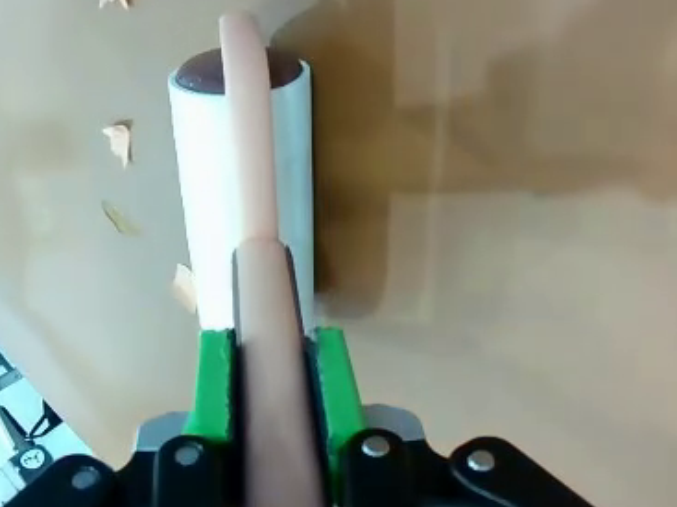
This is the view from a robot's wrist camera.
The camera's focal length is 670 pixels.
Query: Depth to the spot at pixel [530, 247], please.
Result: around 0.186 m
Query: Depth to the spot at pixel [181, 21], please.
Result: around 0.254 m
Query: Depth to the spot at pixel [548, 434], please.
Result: around 0.209 m
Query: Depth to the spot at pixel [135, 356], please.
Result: around 0.443 m
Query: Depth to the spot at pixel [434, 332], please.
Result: around 0.227 m
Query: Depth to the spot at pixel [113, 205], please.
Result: around 0.367 m
